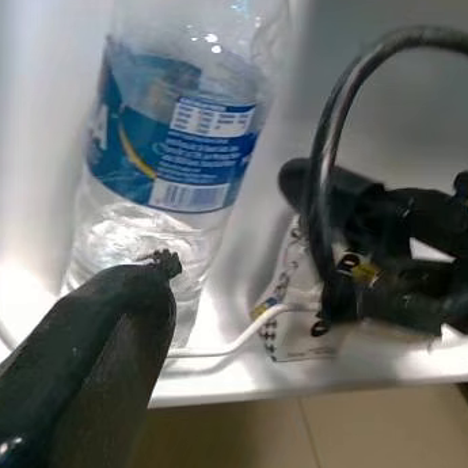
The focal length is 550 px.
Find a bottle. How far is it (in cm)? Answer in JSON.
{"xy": [198, 33], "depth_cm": 17.9}
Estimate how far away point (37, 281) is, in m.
0.26
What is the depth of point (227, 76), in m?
0.19
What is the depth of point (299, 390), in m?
0.30
